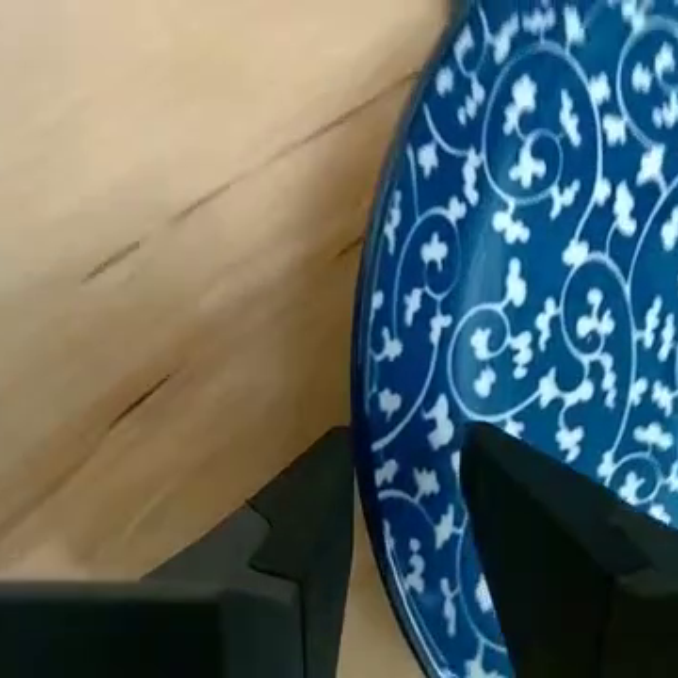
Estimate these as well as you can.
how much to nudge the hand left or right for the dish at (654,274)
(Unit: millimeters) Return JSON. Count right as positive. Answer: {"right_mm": 56}
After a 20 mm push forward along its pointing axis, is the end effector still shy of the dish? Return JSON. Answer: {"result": true}
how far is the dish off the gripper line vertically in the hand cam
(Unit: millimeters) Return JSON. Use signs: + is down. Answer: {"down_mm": -24}
